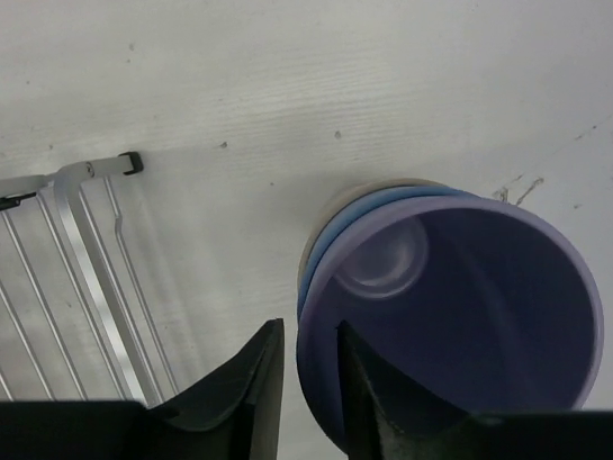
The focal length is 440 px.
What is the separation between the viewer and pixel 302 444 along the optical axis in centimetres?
34.8

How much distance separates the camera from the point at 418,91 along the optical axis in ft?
0.932

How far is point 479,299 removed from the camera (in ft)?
0.592

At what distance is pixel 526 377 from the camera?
0.149m

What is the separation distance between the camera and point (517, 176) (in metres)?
0.298

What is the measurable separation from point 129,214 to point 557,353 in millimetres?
261

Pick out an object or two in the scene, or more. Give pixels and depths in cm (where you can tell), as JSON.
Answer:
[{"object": "light blue cup", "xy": [330, 231]}, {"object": "lavender cup", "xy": [481, 304], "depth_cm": 17.9}]

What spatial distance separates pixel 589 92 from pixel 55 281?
0.383 metres

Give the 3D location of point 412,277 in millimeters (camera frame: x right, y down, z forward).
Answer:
(54, 24, 227)

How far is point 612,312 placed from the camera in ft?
1.059

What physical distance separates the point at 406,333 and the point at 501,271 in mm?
55

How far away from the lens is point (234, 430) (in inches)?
3.01

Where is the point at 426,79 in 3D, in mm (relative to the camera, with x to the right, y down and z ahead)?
(77, -96, 283)

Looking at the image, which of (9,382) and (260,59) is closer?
(260,59)

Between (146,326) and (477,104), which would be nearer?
(477,104)

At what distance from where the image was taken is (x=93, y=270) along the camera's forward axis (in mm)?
210

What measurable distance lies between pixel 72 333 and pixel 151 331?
5.7 cm
